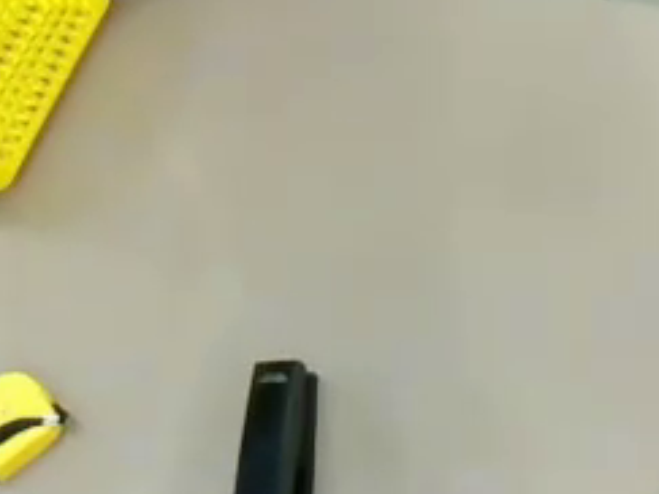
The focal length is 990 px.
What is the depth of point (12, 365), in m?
0.661
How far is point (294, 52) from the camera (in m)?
0.685
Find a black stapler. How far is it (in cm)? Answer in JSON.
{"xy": [277, 451], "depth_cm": 52.8}
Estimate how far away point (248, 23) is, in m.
0.712
